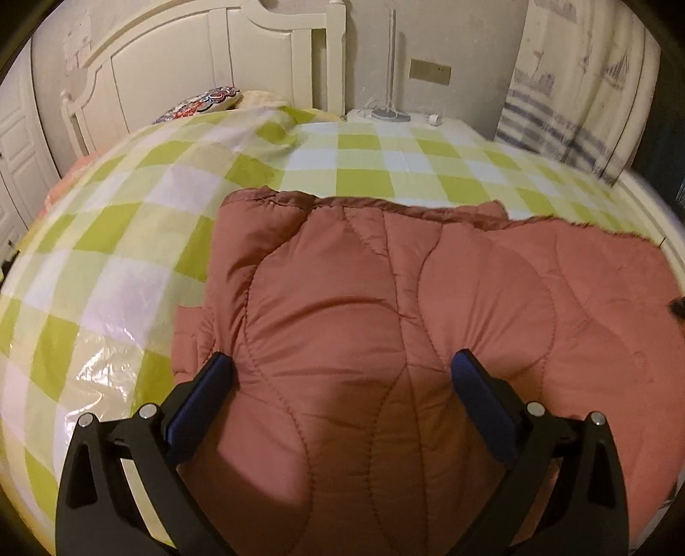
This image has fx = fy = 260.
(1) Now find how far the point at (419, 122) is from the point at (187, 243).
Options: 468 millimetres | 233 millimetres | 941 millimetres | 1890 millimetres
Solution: 941 millimetres
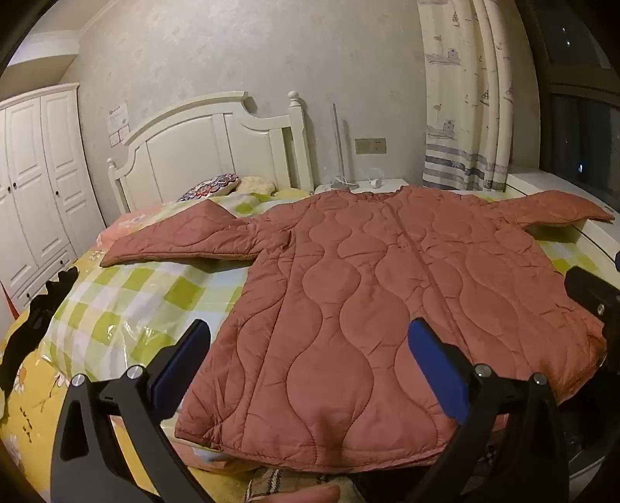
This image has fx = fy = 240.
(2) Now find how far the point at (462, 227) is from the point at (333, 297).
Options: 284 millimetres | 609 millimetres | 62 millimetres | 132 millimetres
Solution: 284 millimetres
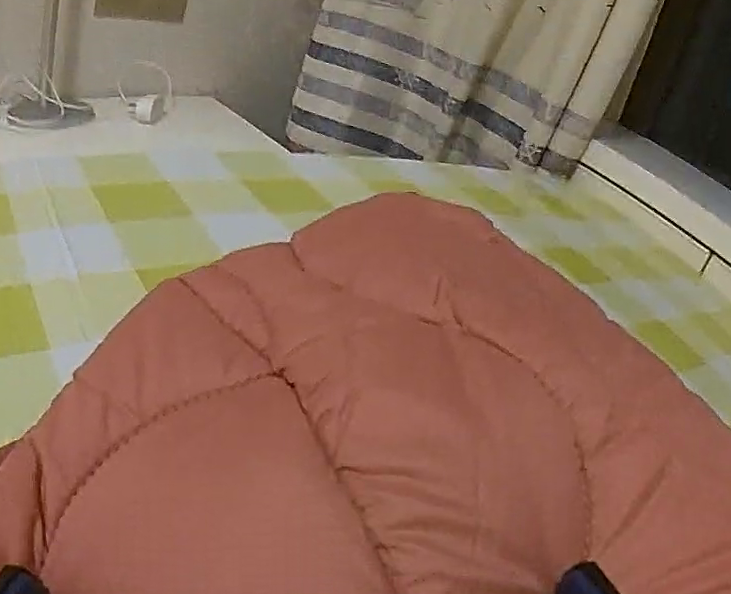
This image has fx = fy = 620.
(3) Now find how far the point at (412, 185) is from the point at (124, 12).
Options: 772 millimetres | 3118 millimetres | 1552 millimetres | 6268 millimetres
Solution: 772 millimetres
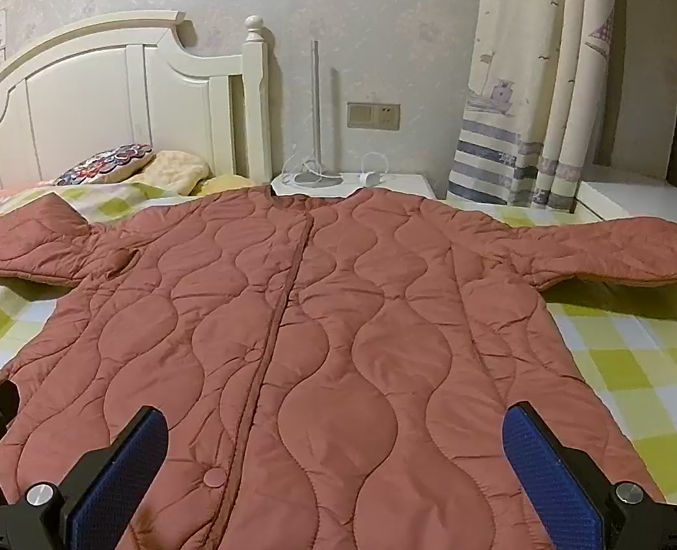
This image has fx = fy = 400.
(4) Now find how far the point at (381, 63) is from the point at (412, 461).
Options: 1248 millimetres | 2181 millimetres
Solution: 1248 millimetres
